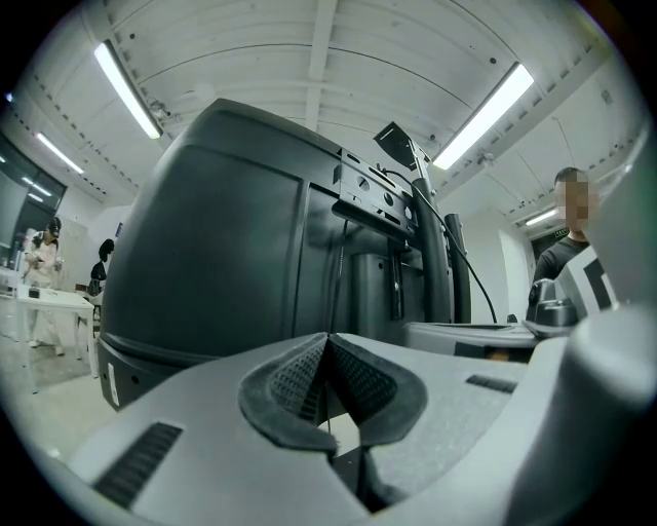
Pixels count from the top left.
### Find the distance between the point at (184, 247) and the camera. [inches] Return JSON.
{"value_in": 5.9}

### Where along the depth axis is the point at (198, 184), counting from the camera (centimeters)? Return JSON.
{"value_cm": 17.3}

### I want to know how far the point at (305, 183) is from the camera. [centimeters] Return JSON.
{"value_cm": 28.5}

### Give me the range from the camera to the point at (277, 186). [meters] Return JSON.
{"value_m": 0.246}

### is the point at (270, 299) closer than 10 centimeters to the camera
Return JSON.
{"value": false}

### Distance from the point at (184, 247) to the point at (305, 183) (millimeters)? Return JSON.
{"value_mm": 232}

